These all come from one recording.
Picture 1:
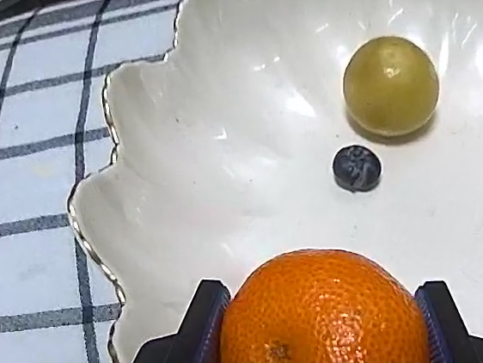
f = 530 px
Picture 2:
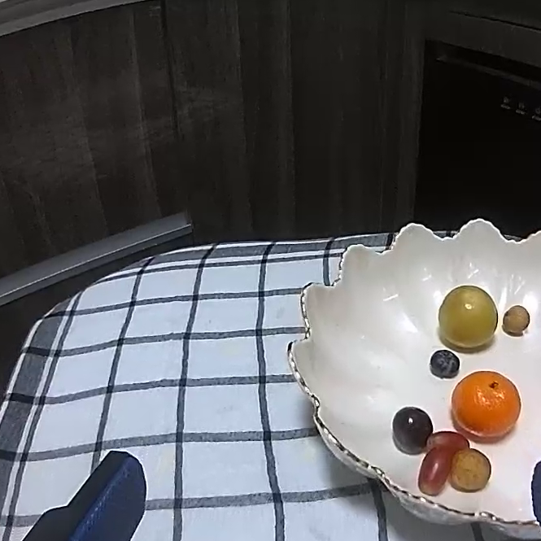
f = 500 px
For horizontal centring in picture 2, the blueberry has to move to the left.
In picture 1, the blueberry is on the right.
